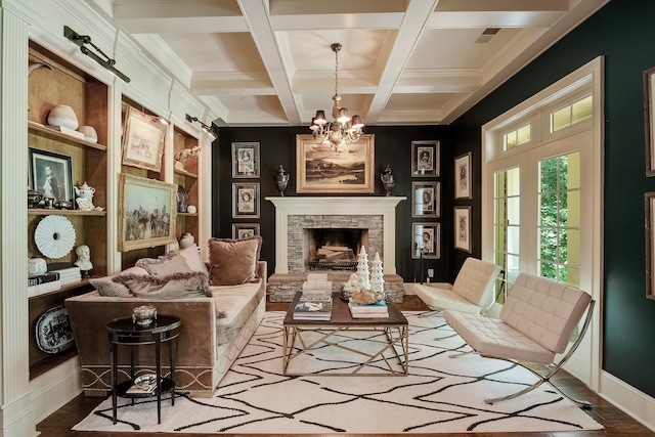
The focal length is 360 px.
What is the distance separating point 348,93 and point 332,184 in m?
1.84

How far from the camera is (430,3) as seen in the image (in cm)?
263

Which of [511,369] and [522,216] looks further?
[522,216]

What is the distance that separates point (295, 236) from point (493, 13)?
4.35 m

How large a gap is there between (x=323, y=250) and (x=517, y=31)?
440 cm

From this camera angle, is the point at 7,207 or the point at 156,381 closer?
the point at 7,207

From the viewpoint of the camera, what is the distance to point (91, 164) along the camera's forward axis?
10.5 feet

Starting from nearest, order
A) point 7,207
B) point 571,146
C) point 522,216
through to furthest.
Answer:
1. point 7,207
2. point 571,146
3. point 522,216

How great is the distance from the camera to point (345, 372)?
3082 millimetres

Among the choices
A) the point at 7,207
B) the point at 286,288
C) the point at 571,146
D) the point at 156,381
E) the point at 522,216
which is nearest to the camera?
the point at 7,207

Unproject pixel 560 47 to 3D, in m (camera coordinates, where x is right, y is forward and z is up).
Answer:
(2.08, 3.19, 1.53)

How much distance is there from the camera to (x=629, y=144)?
248 cm

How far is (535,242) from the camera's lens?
3.70 meters

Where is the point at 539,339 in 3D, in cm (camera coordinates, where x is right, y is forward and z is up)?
(161, 271, -92)

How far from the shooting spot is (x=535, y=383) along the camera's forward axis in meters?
2.79

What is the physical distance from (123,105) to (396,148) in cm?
420

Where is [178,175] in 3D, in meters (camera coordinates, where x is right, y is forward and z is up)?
(-2.17, 5.21, 0.63)

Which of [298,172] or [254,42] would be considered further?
[298,172]

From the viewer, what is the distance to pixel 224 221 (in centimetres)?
629

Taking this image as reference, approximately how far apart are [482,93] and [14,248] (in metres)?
4.96

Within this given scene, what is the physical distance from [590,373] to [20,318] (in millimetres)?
4084

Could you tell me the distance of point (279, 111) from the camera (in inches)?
230

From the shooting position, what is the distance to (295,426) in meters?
2.30
